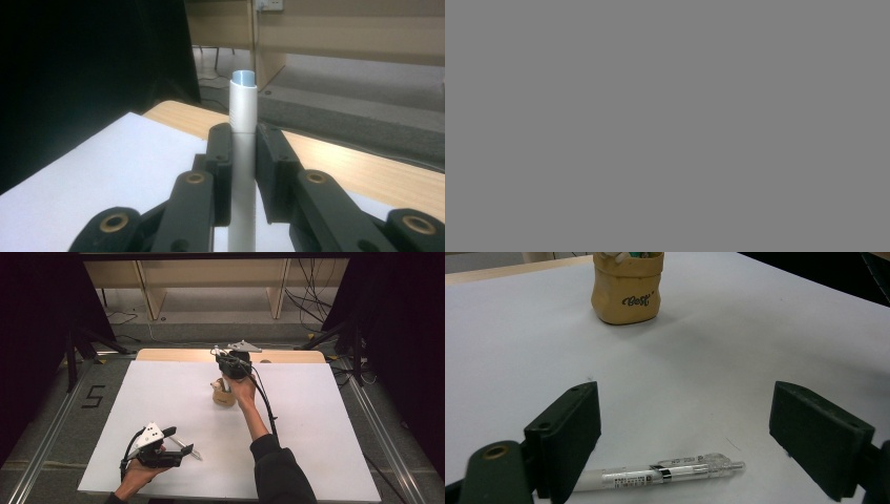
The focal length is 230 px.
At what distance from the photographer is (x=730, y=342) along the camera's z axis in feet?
0.914

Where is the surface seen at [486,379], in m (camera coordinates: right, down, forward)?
(-0.156, 0.001, 0.194)

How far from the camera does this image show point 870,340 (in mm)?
324

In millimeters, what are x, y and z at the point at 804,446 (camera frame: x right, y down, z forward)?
(49, 24, 81)

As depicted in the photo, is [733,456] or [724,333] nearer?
[733,456]

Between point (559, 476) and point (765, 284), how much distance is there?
0.478 m

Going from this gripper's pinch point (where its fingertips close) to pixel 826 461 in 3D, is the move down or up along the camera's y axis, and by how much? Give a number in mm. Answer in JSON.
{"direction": "down", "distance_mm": 19}

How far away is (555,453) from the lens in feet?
0.212

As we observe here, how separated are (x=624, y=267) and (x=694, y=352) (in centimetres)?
11.4

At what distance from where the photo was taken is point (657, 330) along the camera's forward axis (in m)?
0.278

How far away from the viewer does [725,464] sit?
15.6cm

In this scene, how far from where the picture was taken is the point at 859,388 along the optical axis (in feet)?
0.801

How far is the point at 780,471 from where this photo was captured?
16.6 centimetres

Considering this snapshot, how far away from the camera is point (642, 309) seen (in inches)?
10.59

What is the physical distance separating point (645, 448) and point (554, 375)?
0.110m

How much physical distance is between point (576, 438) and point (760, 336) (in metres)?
0.278

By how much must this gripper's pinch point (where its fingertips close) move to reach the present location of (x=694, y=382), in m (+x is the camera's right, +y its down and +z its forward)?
(0.017, -0.003, 0.108)

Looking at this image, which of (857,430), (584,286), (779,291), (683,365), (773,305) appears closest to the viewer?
(857,430)

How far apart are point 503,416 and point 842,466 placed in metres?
0.204

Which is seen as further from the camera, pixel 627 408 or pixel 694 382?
pixel 694 382

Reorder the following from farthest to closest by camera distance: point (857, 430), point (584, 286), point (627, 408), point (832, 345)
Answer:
point (584, 286) > point (832, 345) > point (627, 408) > point (857, 430)

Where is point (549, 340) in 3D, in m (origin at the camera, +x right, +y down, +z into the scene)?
(-0.126, -0.040, 0.242)

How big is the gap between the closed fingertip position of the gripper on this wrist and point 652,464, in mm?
66

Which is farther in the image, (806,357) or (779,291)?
(779,291)

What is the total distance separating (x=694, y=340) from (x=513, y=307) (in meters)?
0.227

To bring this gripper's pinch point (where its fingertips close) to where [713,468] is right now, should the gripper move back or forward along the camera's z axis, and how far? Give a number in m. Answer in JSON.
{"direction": "forward", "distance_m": 0.041}

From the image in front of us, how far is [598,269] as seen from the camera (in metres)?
0.240
